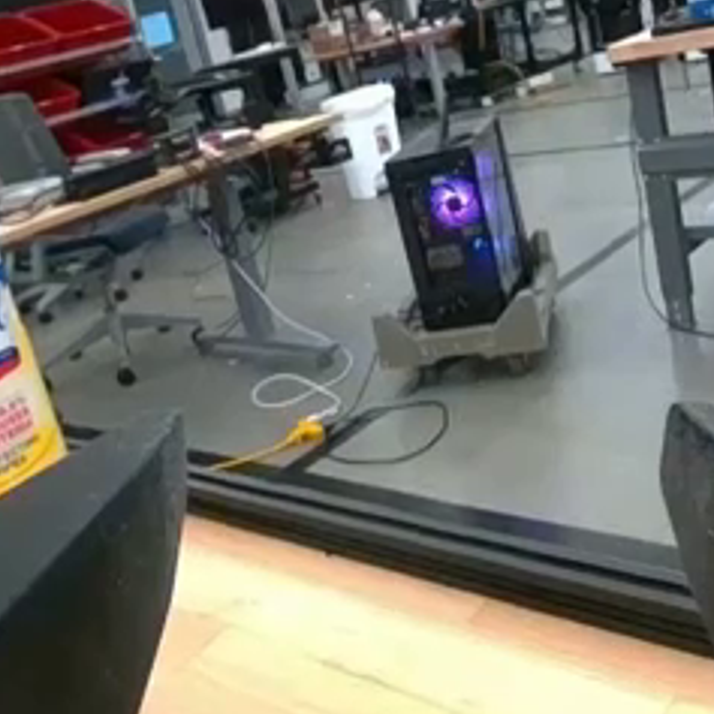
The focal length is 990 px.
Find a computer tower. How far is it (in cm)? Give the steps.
Location: (453, 191)
Edges: (443, 146), (482, 322)
Size in pixels = sqrt((482 - 443)**2 + (322 - 146)**2) = 180 px
Actual size ~ 47.8 cm
Depth = focal length * actual size / size in pixels = 990 * 47.8 / 180 = 262.9 cm
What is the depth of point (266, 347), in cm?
309.2
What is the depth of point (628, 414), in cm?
224.0
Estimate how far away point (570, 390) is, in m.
2.427
